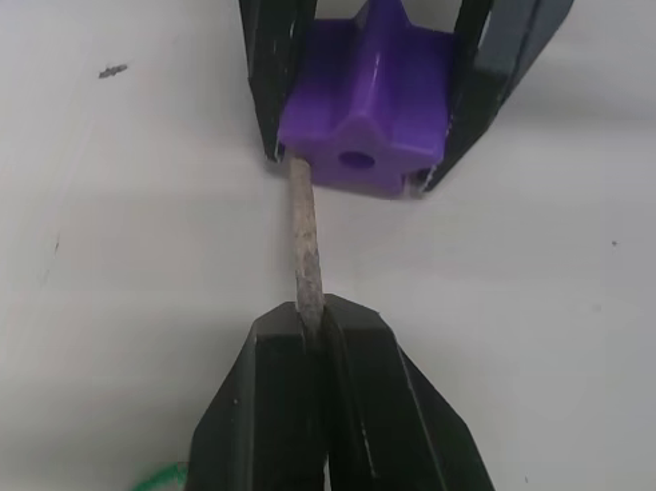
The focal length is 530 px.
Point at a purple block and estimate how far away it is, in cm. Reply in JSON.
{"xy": [365, 110], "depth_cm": 9.3}
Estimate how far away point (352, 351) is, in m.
0.07
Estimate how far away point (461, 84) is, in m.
0.10
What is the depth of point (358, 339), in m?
0.07
